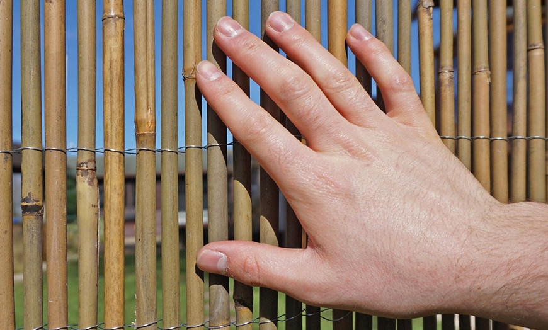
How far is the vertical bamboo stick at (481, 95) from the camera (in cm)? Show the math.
Opposite edges: (479, 0), (482, 185)
Real size ≈ 11.6 cm
Size in pixels = √((482 − 479)² + (185 − 0)²) = 185 px
Focal length ≈ 640 px
Depth = focal length × real size / size in pixels = 640 × 11.6 / 185 = 40.1 cm
